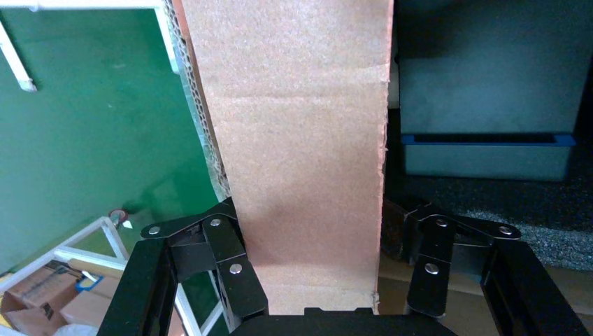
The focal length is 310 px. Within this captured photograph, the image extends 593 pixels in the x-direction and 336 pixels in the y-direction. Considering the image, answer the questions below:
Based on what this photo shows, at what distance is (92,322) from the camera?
1.089 metres

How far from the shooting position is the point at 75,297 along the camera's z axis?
1.195 meters

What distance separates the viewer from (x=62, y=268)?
1212 mm

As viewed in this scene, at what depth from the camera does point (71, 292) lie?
1.212 meters

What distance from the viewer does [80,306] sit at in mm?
1156

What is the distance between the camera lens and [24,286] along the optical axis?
110.6cm
